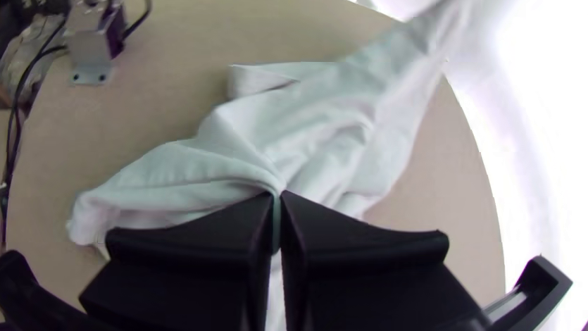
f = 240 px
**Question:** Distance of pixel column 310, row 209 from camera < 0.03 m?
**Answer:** no

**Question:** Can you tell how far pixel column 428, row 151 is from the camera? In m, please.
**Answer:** about 0.343 m

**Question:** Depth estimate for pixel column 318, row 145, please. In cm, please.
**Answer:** about 20.7 cm

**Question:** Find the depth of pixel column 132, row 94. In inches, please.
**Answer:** about 8.2 in

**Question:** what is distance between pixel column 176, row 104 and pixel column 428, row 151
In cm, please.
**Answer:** about 35.9 cm

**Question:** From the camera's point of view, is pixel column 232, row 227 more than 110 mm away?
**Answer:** no

